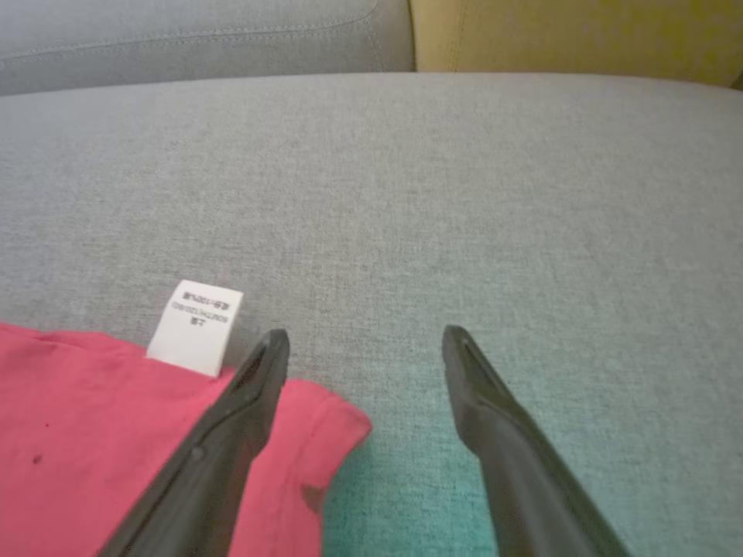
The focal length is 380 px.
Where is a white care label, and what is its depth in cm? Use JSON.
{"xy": [196, 326], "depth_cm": 13.7}
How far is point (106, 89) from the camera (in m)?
0.271
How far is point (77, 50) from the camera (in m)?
0.368
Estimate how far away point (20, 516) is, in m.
0.121
